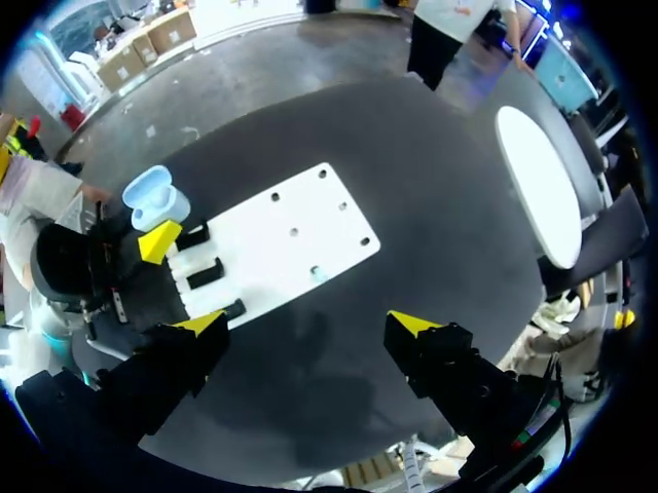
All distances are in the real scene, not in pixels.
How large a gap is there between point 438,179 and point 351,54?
6.273 ft

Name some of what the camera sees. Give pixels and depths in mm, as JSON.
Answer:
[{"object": "small blue earbud", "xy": [318, 274], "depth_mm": 288}]

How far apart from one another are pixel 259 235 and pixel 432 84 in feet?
4.78

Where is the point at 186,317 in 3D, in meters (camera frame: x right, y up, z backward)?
(-0.193, -0.117, -0.269)

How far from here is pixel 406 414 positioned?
243 millimetres

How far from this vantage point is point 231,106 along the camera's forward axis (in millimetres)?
1275

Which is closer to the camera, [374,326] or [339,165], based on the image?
[374,326]

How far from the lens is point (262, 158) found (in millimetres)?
336

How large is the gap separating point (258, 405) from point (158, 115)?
210.0cm

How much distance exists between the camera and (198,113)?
4.154ft

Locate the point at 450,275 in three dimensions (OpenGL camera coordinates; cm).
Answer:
(21.7, -5.9, -30.0)

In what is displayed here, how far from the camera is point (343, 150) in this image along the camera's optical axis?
34.5cm

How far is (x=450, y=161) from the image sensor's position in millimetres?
351

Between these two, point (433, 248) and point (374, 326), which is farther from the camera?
point (433, 248)

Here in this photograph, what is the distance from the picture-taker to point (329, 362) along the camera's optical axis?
0.874 feet

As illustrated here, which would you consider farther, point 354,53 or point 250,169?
point 354,53

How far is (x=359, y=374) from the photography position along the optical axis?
26.3 cm

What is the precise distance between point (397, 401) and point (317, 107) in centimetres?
53.5
